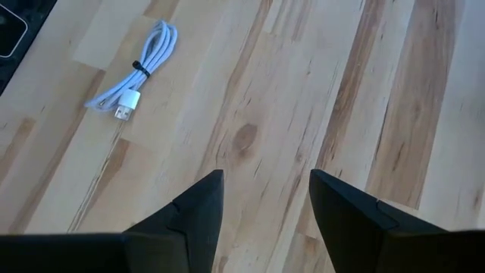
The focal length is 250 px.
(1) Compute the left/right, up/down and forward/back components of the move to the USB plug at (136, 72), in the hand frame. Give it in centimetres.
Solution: Left: 11.4 centimetres; up: 3.2 centimetres; forward: 13.9 centimetres
